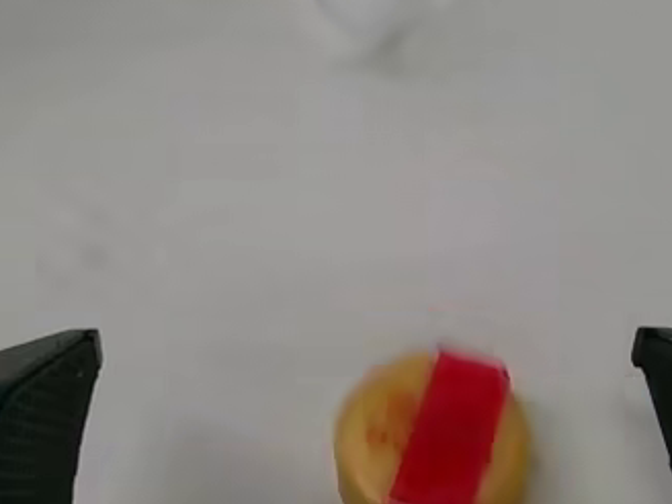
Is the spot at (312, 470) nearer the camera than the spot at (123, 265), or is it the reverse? the spot at (312, 470)
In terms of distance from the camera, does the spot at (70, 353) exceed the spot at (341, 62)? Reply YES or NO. NO
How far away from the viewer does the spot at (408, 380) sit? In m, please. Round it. approximately 0.13 m
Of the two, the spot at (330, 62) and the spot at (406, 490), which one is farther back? the spot at (330, 62)
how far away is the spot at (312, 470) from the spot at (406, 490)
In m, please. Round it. approximately 0.02 m
